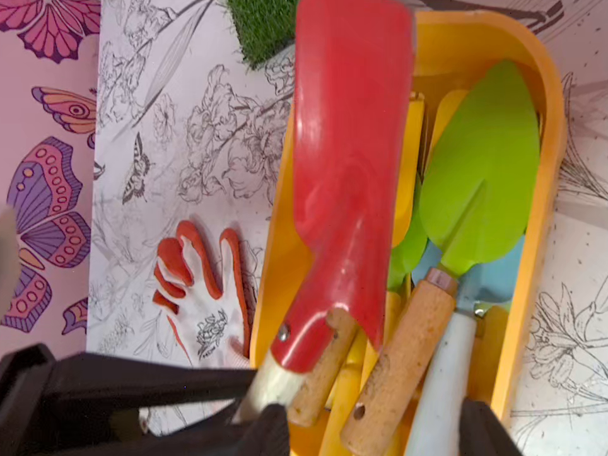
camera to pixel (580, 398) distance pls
20.7cm

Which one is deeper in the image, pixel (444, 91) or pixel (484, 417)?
pixel (444, 91)

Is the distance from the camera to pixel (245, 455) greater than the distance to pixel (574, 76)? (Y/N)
N

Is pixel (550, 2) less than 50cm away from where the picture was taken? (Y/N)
Y

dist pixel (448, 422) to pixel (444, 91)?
16.7cm

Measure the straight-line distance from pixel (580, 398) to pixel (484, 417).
16.8cm

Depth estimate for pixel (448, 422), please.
19.3cm

